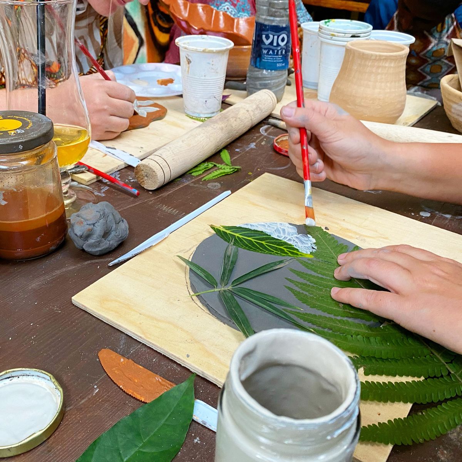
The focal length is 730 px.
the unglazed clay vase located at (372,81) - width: 0.104 meters
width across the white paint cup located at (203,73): 0.059 meters
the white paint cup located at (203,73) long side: 0.109 meters
